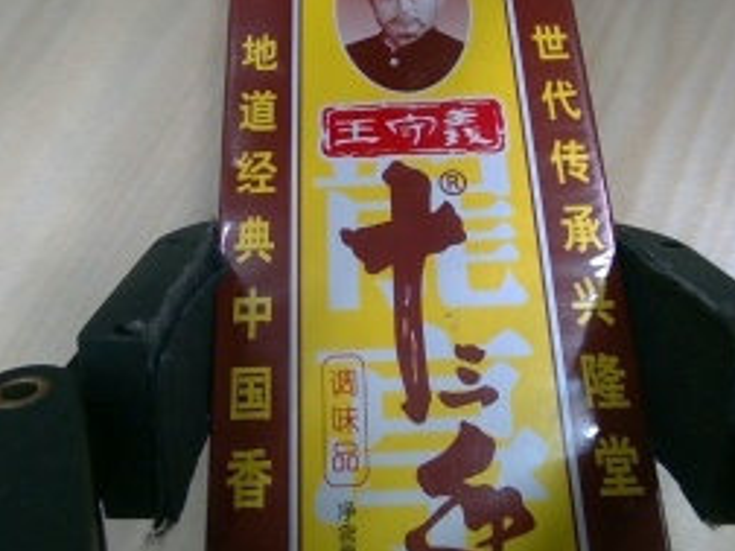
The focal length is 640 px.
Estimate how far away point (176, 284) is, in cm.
7.2
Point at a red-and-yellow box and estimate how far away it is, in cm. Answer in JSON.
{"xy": [430, 432], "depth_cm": 8.3}
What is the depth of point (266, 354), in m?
0.078
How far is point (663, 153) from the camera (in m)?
0.122
